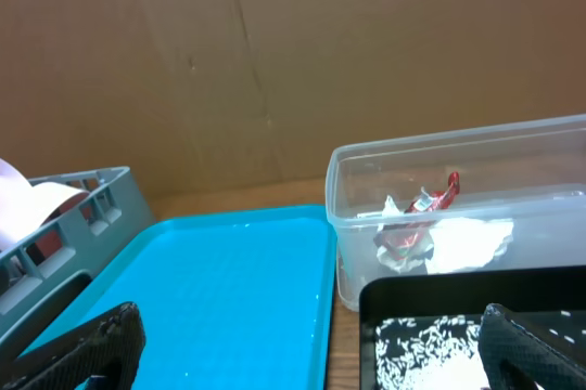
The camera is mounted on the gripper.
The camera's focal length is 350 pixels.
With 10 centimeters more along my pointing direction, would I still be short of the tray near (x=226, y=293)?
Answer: yes
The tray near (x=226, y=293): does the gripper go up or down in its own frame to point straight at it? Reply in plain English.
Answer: In the tool frame, pointing straight at the tray near (x=226, y=293) requires the gripper to move down.
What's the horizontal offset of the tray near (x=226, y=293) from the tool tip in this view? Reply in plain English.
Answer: To be in line with the tray near (x=226, y=293), the fingertips should slide 93 millimeters to the left.
